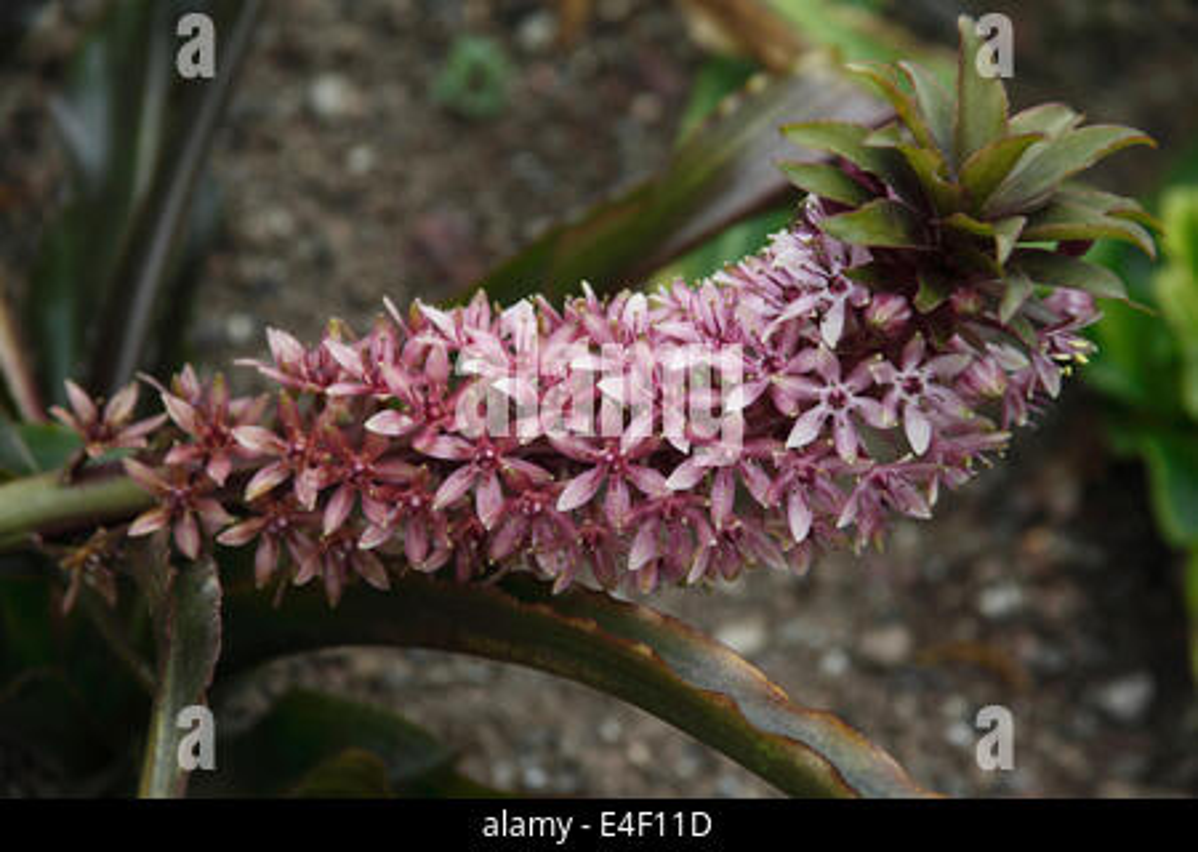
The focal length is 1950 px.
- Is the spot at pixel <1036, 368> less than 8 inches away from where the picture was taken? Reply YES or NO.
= NO
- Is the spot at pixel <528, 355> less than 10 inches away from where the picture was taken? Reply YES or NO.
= NO
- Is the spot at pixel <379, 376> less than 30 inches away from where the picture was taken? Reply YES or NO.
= YES
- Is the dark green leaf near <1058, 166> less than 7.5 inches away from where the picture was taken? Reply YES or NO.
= NO
